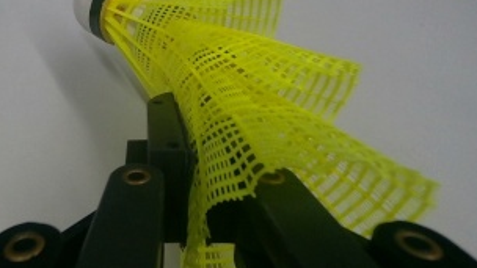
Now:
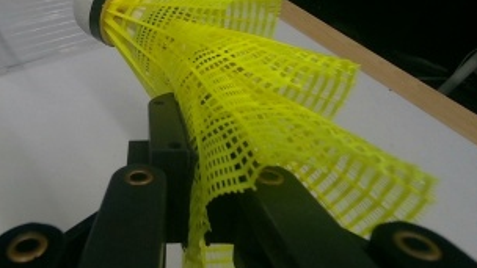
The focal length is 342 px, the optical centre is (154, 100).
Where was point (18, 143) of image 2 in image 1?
[63, 64]
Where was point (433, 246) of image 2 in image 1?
on the gripper
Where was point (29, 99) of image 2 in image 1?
hidden
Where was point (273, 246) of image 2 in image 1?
on the gripper
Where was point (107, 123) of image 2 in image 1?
hidden
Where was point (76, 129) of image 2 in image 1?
hidden
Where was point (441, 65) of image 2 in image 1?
out of view
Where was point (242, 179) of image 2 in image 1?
on the gripper
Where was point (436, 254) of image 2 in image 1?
on the gripper
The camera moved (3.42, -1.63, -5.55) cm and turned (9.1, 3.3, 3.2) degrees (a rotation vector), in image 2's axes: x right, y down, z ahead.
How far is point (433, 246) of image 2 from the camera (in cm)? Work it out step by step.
Match in image 1: it moves with the camera, so can't triangulate
Estimated depth ≈ 5.4 cm
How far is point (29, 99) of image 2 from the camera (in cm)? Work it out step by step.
Match in image 1: hidden, so can't triangulate
Estimated depth ≈ 24.9 cm
